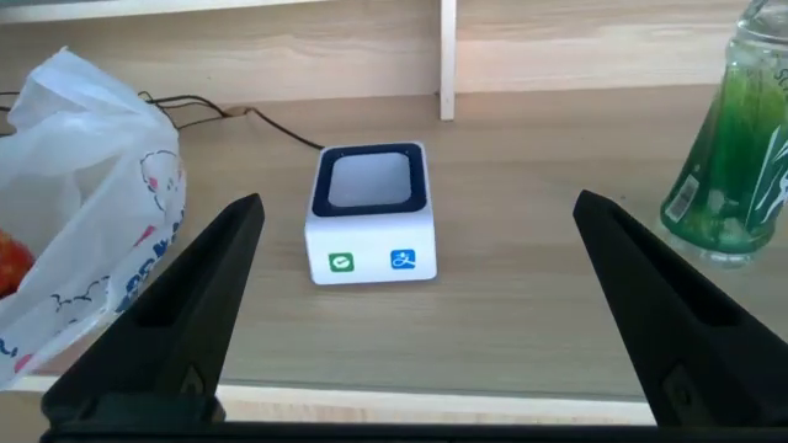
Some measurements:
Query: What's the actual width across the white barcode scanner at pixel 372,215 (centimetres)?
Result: Approximately 9.1 centimetres.
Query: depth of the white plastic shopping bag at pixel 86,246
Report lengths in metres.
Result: Approximately 0.293 metres.
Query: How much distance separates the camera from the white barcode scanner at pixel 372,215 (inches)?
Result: Approximately 11.3 inches.
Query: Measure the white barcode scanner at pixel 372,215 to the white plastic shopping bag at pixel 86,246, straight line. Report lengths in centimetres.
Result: Approximately 21.0 centimetres.
